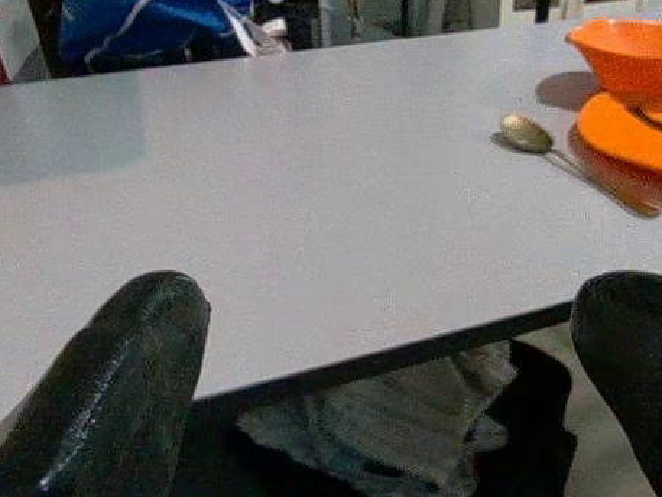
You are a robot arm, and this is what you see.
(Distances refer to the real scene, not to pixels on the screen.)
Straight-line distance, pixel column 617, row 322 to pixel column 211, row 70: 77 centimeters.
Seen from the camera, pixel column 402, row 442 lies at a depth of 81 centimeters.
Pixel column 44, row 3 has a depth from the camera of 100 centimeters.
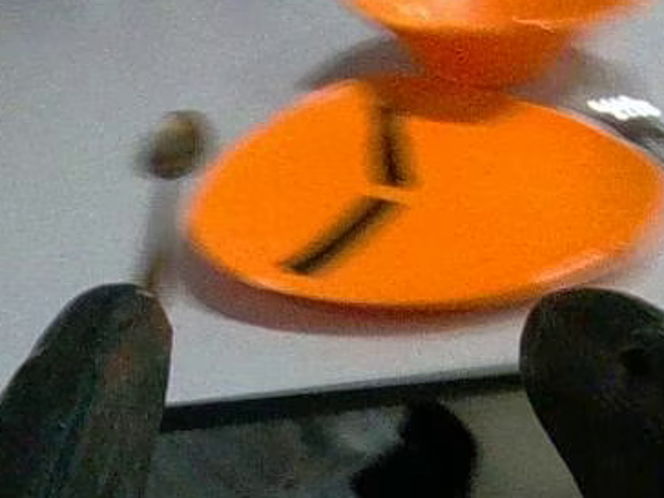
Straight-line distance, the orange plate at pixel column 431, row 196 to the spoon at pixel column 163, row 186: 15 centimeters.
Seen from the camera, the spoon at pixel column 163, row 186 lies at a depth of 42 centimeters.
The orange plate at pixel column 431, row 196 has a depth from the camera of 38 centimeters.
